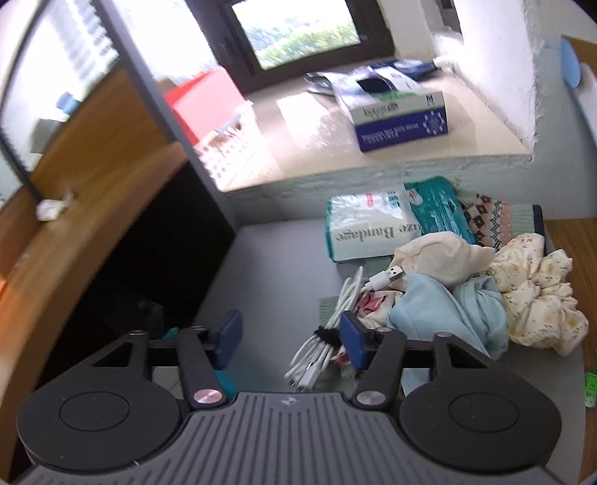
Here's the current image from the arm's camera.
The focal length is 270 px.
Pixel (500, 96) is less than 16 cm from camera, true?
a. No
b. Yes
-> a
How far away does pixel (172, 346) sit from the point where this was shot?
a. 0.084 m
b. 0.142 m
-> a
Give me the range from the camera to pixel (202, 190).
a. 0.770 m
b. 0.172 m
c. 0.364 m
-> c
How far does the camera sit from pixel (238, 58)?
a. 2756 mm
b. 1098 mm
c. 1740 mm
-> b
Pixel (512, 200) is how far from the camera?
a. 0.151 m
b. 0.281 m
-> b
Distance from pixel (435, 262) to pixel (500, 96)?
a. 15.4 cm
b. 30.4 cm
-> b
